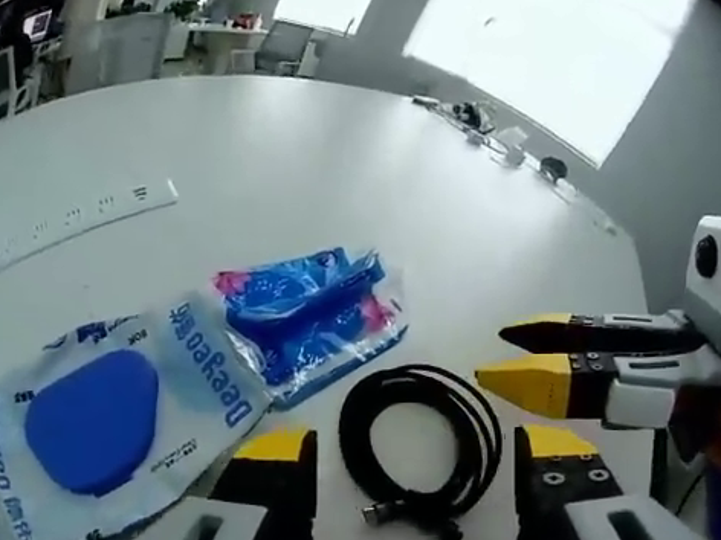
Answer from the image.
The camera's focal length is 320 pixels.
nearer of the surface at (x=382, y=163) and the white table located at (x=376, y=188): the white table located at (x=376, y=188)
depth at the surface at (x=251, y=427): 0.14 meters
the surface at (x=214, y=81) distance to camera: 0.66 meters
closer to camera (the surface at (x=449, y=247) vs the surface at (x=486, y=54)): the surface at (x=449, y=247)
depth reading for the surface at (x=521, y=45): 1.57 meters
